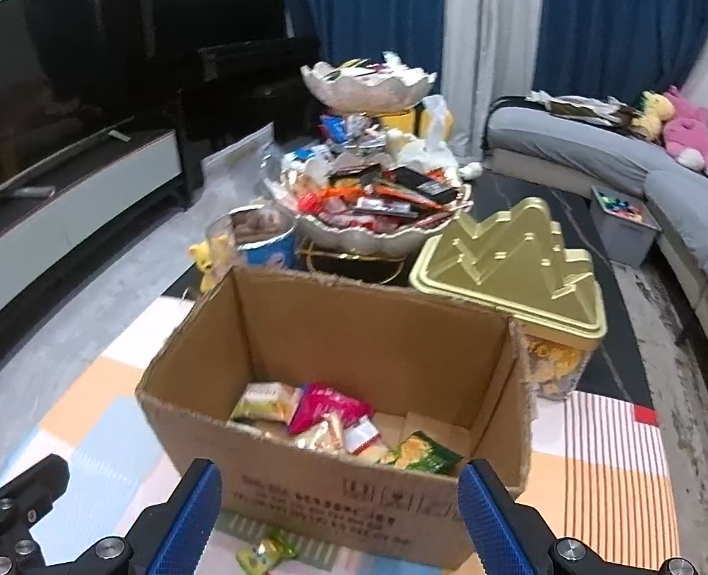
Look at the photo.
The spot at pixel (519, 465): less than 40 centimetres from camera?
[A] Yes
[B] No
A
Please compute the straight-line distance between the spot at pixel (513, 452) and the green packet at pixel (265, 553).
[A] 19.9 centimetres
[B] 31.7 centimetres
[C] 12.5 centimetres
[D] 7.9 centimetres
A
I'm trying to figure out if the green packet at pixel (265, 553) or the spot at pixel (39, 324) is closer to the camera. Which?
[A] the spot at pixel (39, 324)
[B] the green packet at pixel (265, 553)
B
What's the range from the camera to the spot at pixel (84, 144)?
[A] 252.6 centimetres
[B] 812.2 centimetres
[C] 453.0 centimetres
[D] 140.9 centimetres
D
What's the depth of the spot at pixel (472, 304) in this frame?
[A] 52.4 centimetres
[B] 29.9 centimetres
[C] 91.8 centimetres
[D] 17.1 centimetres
B
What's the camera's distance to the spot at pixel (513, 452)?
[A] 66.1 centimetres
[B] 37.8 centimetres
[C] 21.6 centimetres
C
